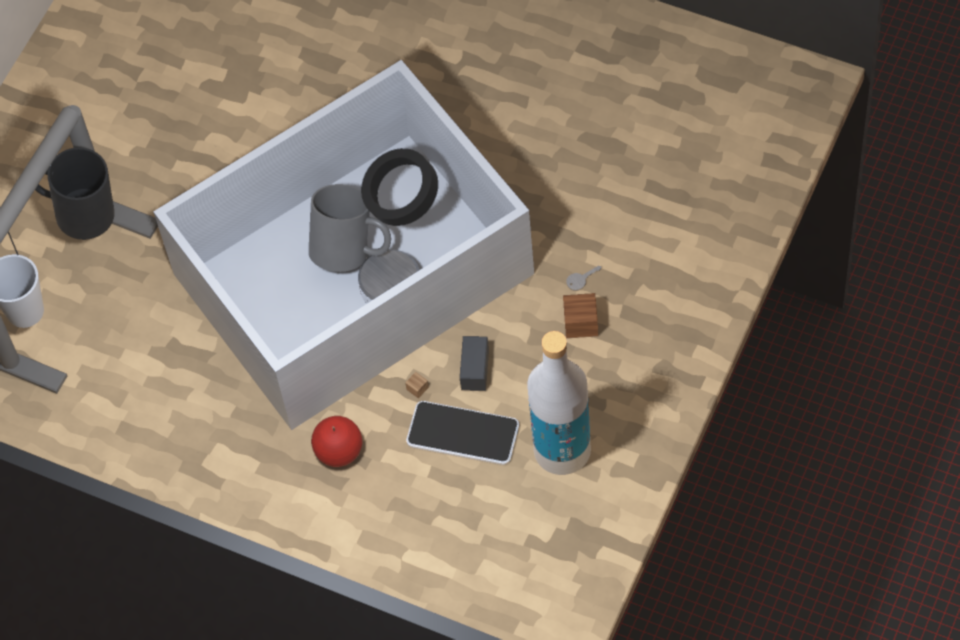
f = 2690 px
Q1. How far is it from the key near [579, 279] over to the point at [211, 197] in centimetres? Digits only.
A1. 51

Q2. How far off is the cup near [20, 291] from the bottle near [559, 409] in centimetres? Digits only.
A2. 78

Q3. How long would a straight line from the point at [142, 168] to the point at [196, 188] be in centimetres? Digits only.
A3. 25

